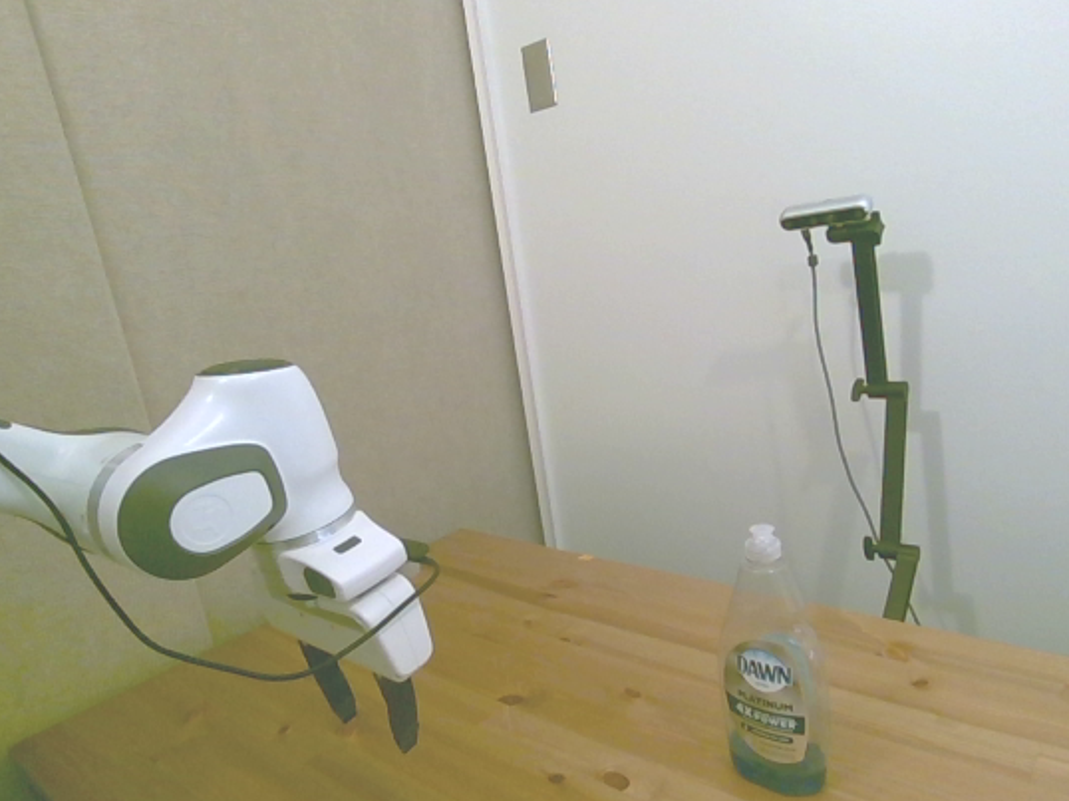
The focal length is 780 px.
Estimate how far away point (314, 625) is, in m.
0.659
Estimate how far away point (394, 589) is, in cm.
59.8
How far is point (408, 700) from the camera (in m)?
0.659
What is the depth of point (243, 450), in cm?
54.0
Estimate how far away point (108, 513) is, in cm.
51.0
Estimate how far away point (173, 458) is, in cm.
51.2
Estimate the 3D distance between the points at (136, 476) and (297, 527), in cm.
12.1
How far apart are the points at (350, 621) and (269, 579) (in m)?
0.072
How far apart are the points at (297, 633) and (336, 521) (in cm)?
14.7
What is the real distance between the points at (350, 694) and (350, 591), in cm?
20.5
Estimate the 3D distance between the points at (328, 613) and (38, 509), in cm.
21.8
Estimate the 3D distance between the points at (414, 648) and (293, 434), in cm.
18.7
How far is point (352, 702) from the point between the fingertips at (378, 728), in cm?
4.2
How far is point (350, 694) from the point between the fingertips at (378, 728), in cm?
4.5
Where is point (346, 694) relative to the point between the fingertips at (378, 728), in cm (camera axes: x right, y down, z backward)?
-3.4, -2.4, -1.9
